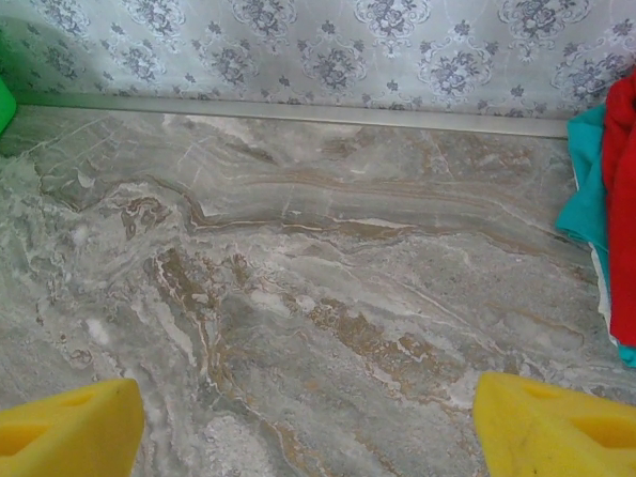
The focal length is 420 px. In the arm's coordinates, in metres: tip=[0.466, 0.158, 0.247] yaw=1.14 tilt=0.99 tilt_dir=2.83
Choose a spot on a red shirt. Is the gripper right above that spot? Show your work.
Red shirt: at (629, 216)
Where the gripper would land: (368, 456)
Error right in the image ≈ 0.196 m
Error up in the image ≈ 0.141 m
Image right, in the arm's axes = (cos(yaw), sin(yaw)) = (cos(1.14), sin(1.14)) = (0.418, 0.909)
Image up, in the arm's axes = (-sin(yaw), cos(yaw)) = (-0.909, 0.418)
Move = error right * image right + error up * image up = 0.196 * (0.418, 0.909) + 0.141 * (-0.909, 0.418) = (-0.046, 0.237) m
Goal = tip + move = (0.466, 0.158) + (-0.046, 0.237) = (0.420, 0.395) m
Distance to move = sqrt((-0.046)^2 + 0.237^2) = 0.241 m
Lined up (within 0.02 m)? 0.241 >= 0.02, so no
